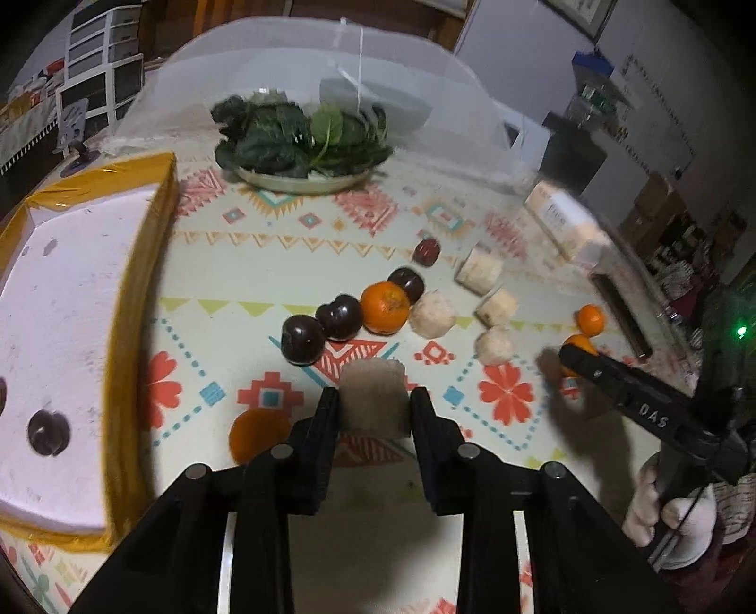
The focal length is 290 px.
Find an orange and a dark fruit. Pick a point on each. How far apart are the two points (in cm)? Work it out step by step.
Orange: pixel (384, 301), depth ≈ 17.6 cm
Dark fruit: pixel (339, 318), depth ≈ 16.8 cm
Offset across the image ≈ 2.8 cm
Depth offset = 17.6 − 16.8 = 0.8 cm
Total distance = √(offset across the image² + depth offset²) = √(2.8² + 0.8²) = 2.9 cm
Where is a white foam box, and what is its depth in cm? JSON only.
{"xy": [565, 220], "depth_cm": 34.5}
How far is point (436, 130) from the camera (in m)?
0.371
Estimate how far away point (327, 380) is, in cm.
16.7
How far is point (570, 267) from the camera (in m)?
0.352
